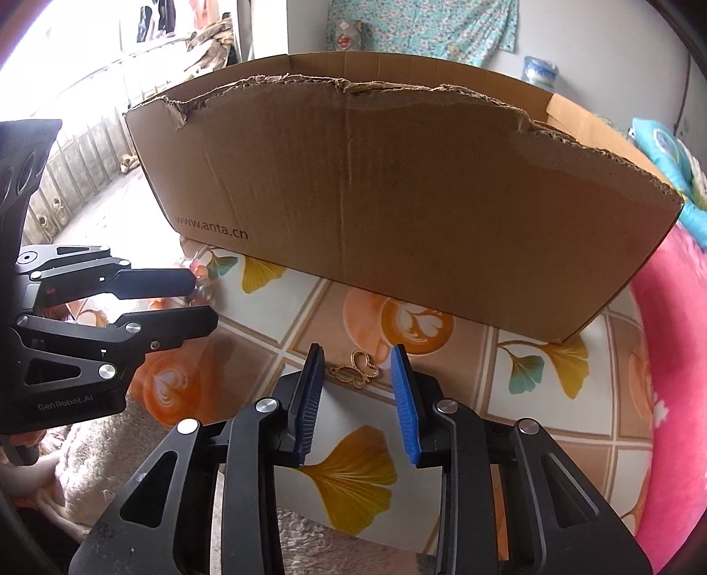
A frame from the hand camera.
Question: From where this photo was taken, how far away is pixel 477,182? Give it in centimetres. A rough figure will do.
Answer: About 8 cm from the camera.

Question: Which object has the greater depth, pixel 385,99 or pixel 377,193?
Answer: Pixel 377,193 is deeper.

Question: Could you estimate how far the small butterfly charm at 355,374 is from the camera? Give it in centimetres. A rough figure will do.
Answer: Close to 12 cm.

Question: How distant is pixel 330,147 from the small butterfly charm at 355,374? Give it in centimetres. A rough figure will do.
Answer: Close to 10 cm.

